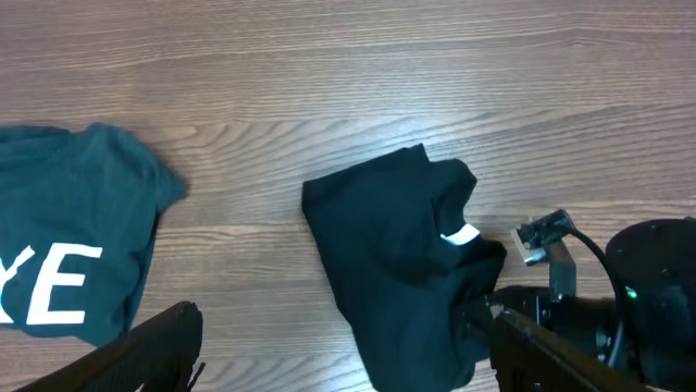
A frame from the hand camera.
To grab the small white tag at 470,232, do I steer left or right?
right
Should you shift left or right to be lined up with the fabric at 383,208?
right
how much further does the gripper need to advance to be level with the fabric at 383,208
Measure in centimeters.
30.0 cm
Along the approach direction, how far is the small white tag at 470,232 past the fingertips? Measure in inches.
11.2 in
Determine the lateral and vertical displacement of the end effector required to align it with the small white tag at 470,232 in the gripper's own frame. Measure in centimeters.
14.3 cm to the right, 14.8 cm down
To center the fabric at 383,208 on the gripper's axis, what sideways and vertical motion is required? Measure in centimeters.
4.0 cm to the right, 12.4 cm down
